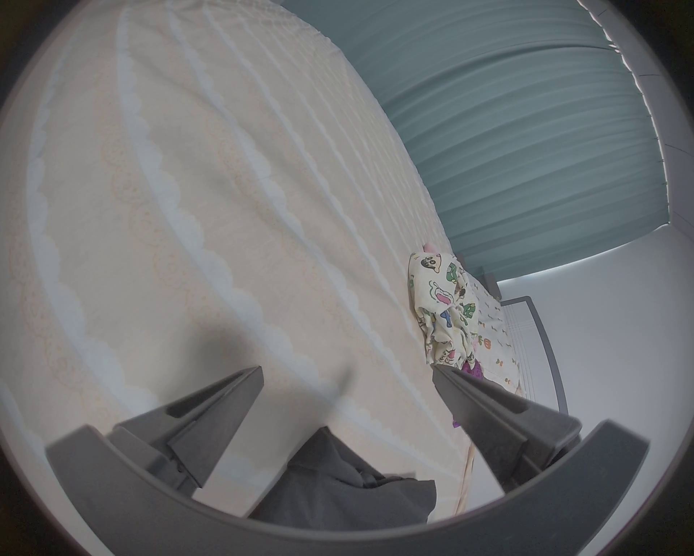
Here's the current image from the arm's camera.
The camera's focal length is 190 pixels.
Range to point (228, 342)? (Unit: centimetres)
~9.0 centimetres.
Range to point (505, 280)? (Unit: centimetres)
~126.9 centimetres.
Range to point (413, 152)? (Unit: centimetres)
~116.3 centimetres.
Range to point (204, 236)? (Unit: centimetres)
~9.1 centimetres.
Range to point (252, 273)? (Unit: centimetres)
~11.1 centimetres.
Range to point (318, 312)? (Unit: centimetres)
~14.5 centimetres.
